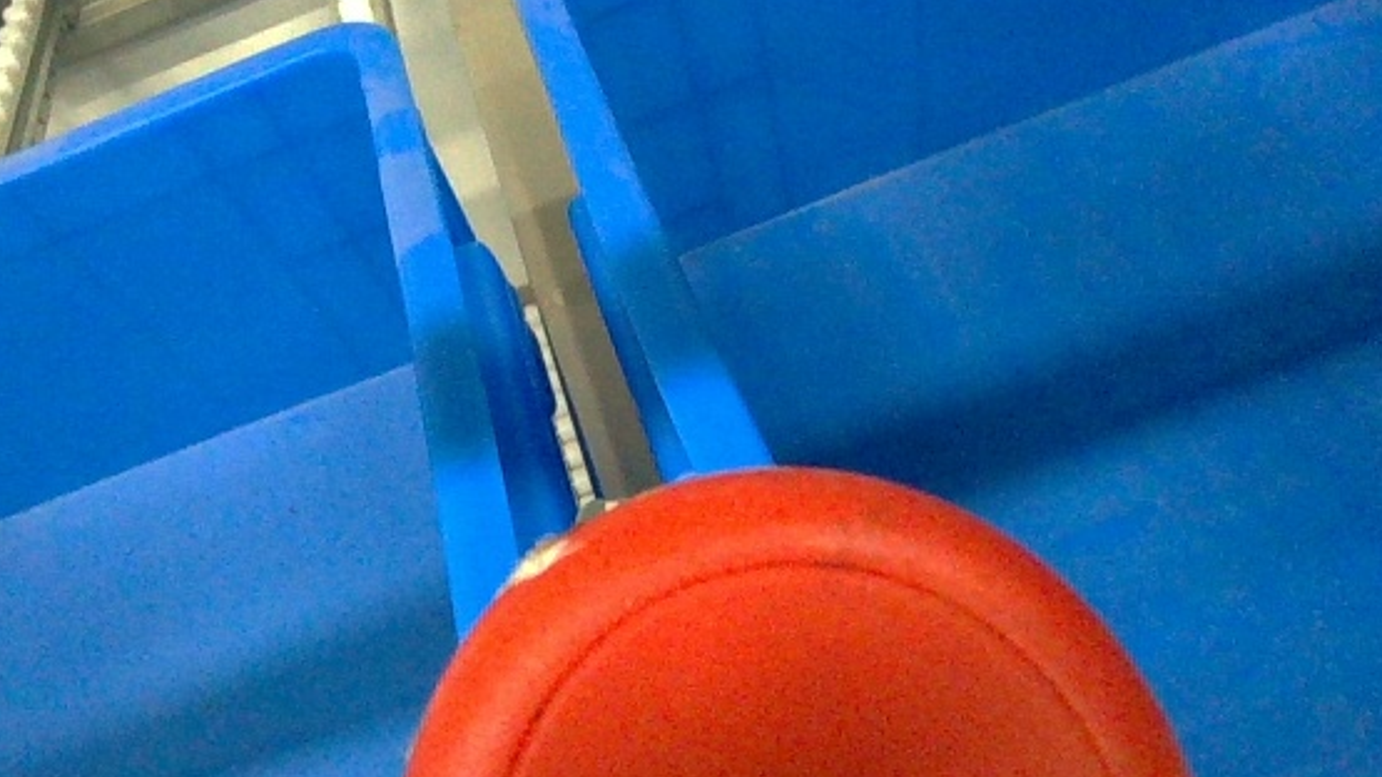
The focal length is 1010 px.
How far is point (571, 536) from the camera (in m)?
0.08
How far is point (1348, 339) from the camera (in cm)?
35.5
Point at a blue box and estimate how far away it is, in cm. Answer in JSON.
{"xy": [180, 447], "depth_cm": 44.7}
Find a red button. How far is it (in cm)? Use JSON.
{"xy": [800, 708], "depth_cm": 6.5}
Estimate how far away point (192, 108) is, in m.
0.33
